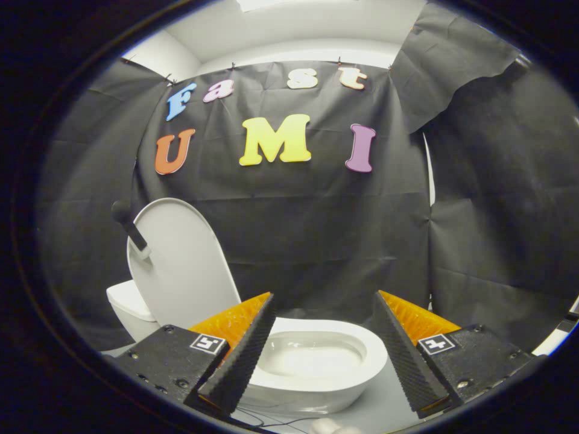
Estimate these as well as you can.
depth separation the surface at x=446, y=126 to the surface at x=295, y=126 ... 0.437 m
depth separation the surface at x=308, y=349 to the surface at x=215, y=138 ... 0.585 m
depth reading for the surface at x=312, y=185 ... 1.016 m
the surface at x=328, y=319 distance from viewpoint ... 1.080 m
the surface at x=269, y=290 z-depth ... 1.125 m
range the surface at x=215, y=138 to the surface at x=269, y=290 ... 1.108 m
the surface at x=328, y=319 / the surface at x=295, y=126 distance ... 1.358 m
